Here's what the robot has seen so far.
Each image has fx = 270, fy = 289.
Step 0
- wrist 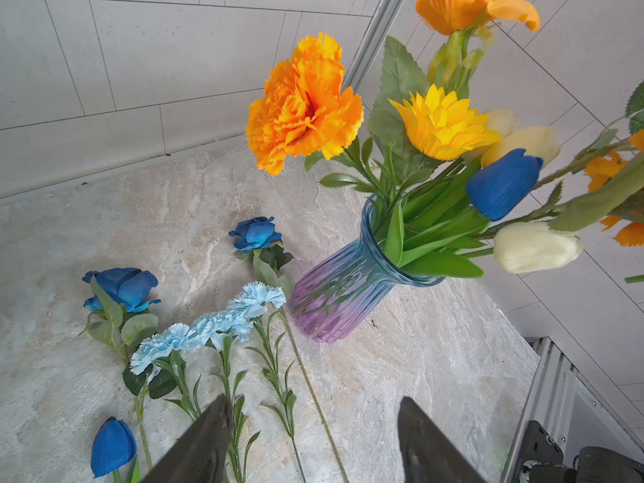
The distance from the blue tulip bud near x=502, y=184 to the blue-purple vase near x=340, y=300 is 20cm.
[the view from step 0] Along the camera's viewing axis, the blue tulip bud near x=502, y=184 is 18cm out.
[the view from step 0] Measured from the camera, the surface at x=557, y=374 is 56cm away.
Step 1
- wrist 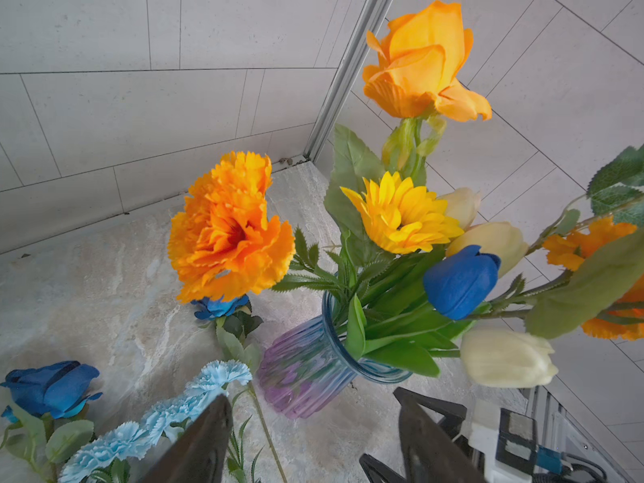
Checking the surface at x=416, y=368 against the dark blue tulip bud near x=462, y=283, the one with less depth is the dark blue tulip bud near x=462, y=283.
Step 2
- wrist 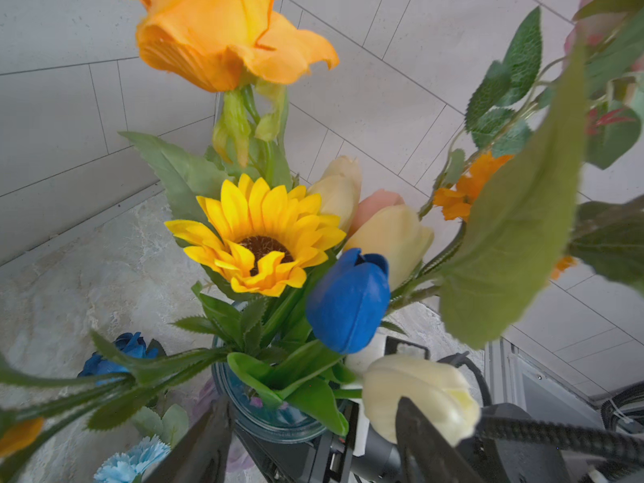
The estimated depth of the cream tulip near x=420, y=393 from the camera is 10cm.
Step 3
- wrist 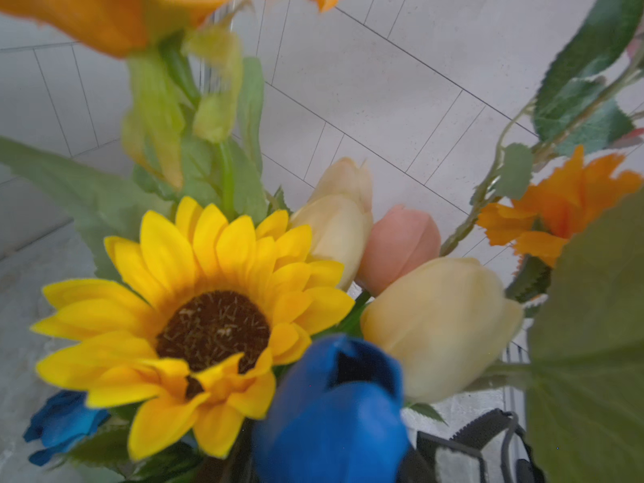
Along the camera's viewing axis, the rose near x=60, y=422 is 22cm out.
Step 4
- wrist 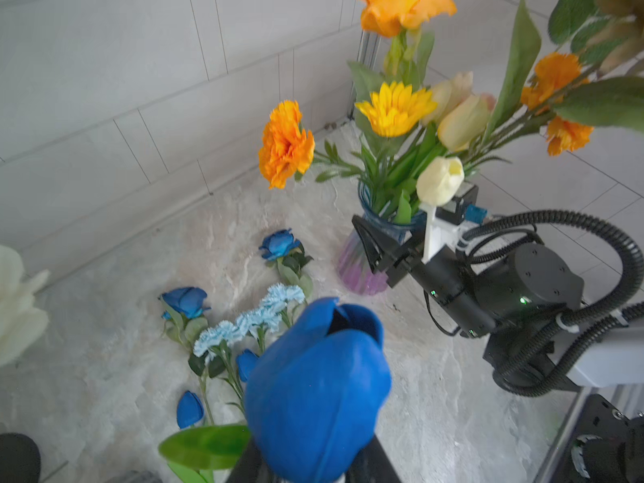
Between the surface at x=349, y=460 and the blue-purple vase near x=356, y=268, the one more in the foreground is the surface at x=349, y=460.
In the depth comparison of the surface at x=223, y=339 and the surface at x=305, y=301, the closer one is the surface at x=223, y=339.
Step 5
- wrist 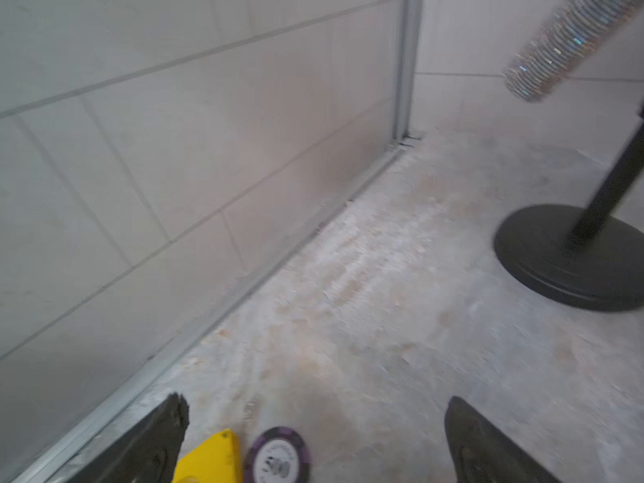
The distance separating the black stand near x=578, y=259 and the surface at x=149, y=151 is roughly 36cm.
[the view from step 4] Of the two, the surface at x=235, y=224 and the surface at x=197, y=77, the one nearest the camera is the surface at x=197, y=77.
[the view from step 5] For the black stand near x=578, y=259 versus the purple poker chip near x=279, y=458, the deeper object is the black stand.
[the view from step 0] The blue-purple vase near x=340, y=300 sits 32cm from the camera.
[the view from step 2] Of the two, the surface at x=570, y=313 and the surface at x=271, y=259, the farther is the surface at x=570, y=313.
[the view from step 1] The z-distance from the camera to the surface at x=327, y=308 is 22cm.
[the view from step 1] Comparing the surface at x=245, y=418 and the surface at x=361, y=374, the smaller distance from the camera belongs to the surface at x=361, y=374.
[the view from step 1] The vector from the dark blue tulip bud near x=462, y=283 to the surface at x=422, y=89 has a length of 11cm.
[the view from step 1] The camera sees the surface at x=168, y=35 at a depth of 31cm.
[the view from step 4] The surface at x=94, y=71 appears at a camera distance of 35cm.
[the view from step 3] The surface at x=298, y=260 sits 9cm from the camera.
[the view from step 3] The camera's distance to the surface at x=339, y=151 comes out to 47cm.
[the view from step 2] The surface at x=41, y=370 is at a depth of 28cm.
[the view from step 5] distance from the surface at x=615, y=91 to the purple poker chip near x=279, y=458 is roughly 55cm
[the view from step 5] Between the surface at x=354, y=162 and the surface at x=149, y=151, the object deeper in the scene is the surface at x=354, y=162.
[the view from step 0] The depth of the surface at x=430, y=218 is 24cm.
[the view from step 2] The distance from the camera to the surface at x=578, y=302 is 49cm.
